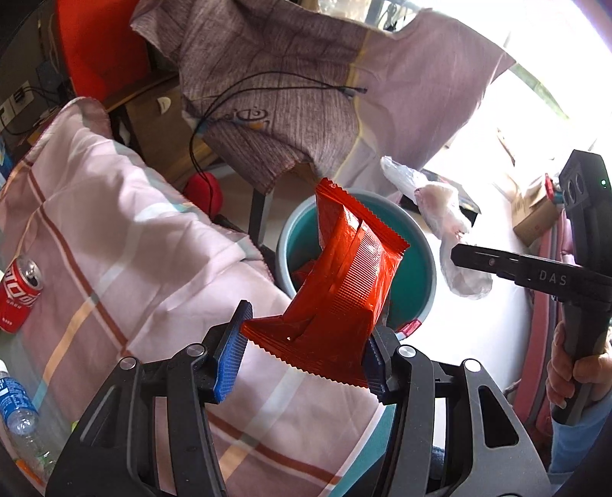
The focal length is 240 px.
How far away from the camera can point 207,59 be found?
322 mm

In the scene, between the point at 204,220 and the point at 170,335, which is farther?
the point at 204,220

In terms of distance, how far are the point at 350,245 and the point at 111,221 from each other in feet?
0.76

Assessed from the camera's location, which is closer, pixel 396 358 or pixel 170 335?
pixel 396 358

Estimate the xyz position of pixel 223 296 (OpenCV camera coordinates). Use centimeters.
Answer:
(-5.8, 3.7, 17.1)

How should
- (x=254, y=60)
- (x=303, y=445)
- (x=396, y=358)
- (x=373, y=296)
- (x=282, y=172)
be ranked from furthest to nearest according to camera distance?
(x=254, y=60) → (x=282, y=172) → (x=303, y=445) → (x=373, y=296) → (x=396, y=358)

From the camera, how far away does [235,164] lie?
39.3 centimetres

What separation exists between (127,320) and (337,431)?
203 mm

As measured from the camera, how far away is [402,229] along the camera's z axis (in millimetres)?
355

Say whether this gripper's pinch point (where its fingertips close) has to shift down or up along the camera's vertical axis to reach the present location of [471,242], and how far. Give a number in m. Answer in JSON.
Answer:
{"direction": "up", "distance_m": 0.040}

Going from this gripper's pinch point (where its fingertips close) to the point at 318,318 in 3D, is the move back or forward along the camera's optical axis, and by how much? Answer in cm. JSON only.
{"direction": "back", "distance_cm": 4.1}

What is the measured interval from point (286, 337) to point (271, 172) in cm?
31.5

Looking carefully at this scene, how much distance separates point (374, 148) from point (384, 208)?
179mm

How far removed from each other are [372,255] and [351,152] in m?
0.38

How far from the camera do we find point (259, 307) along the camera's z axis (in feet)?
0.61

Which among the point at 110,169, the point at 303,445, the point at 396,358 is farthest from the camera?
the point at 110,169

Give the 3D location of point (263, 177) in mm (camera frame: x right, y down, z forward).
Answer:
(-58, -117, 374)

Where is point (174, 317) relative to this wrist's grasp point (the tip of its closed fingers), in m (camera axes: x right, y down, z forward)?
(-0.092, 0.017, 0.021)

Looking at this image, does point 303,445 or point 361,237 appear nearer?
point 361,237

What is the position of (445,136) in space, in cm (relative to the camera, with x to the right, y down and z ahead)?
(32.9, -25.2, 40.9)

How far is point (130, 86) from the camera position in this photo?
34.3cm

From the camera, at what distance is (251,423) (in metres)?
0.14

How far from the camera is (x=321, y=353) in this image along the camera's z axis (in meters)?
0.09

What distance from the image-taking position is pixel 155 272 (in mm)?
183

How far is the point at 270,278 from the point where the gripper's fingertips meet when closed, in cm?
13.8

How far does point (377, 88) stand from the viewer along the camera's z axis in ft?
1.38

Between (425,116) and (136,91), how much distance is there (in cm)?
65.8
